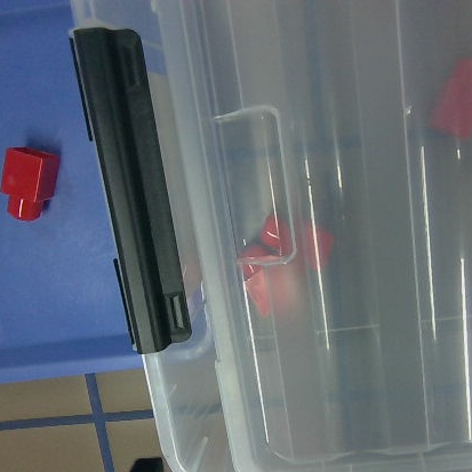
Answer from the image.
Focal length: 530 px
The overall length of the red block at (31,170) works out to 59 millimeters.
